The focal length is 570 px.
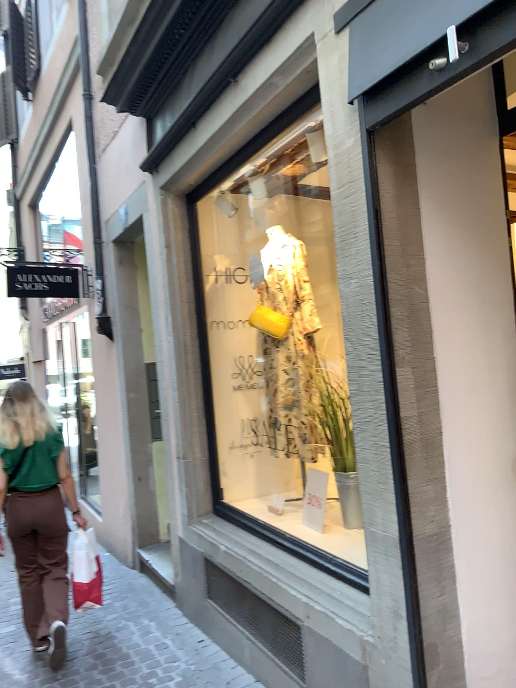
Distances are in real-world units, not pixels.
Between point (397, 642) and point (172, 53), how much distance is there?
9.52ft

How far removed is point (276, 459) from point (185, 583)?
38.4 inches

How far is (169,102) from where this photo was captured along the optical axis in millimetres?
3291

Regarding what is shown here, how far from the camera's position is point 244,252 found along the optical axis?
148 inches

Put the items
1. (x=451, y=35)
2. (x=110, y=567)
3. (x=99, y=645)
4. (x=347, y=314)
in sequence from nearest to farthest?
(x=451, y=35) → (x=347, y=314) → (x=99, y=645) → (x=110, y=567)

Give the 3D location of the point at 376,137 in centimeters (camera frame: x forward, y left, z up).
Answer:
(182, -37, 65)

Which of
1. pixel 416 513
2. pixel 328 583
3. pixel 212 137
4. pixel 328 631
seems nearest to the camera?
pixel 416 513

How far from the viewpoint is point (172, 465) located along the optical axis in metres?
3.63

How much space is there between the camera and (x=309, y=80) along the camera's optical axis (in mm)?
2176

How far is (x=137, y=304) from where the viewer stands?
4.85m

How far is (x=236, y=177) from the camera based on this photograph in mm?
3230

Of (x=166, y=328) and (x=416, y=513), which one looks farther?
(x=166, y=328)

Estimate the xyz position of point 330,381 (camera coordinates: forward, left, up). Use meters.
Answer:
(3.08, -0.38, -0.21)

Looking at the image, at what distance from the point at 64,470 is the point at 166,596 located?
4.10 feet

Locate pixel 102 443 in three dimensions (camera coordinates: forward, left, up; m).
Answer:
(4.91, 1.34, -0.87)

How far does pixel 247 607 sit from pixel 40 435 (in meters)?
1.54

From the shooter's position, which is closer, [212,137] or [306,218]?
[212,137]

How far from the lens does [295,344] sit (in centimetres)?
331

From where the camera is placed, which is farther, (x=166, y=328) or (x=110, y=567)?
(x=110, y=567)

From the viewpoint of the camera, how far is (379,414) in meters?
1.82

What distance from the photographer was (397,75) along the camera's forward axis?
1.60 m

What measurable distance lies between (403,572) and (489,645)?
444 mm

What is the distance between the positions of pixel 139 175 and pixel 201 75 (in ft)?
4.03
